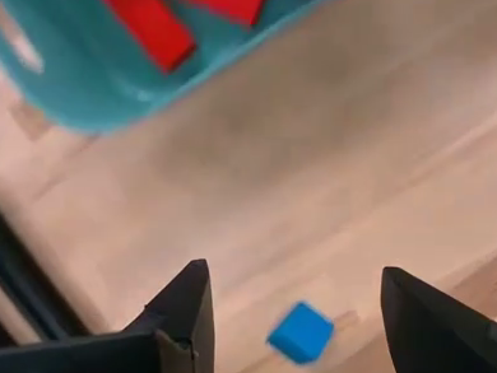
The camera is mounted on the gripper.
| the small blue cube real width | 3.3 centimetres |
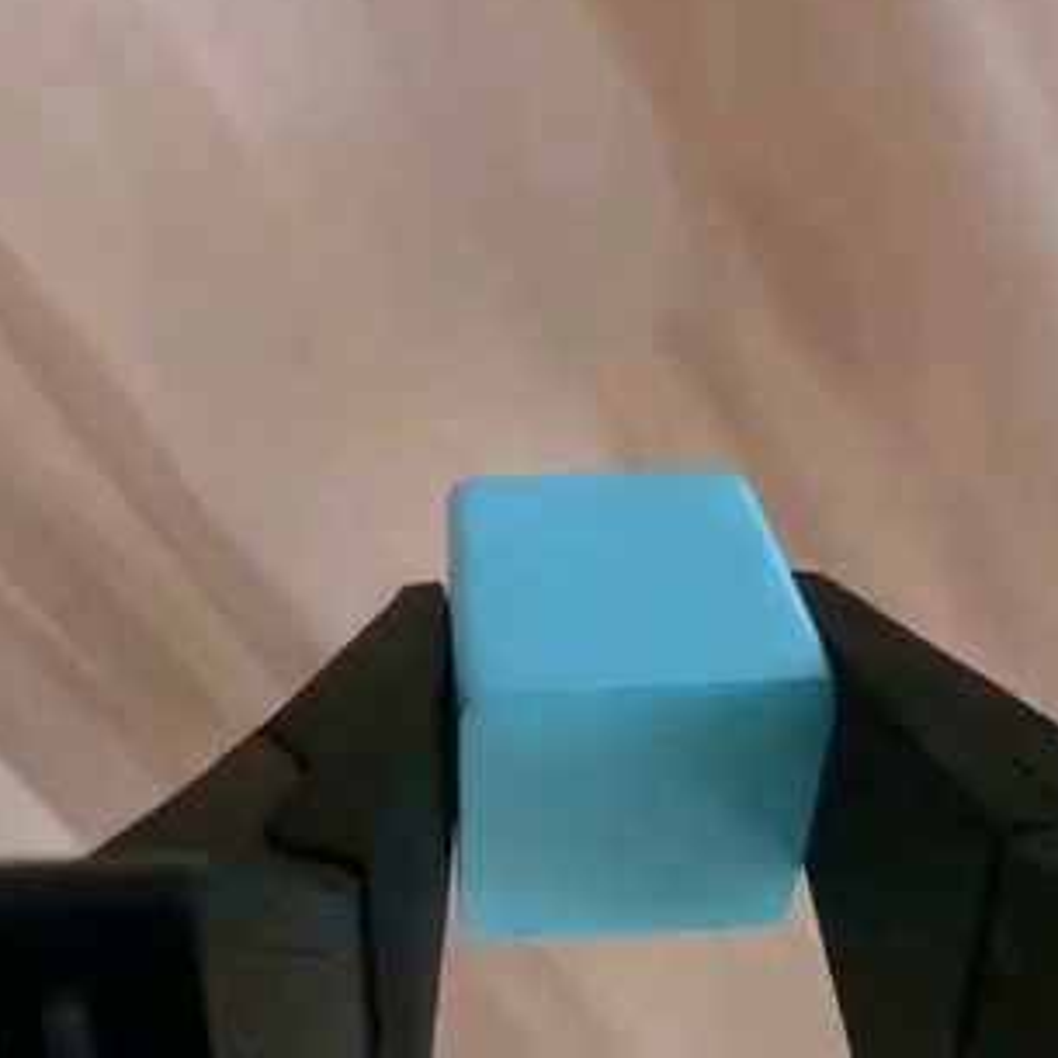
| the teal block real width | 2.8 centimetres |
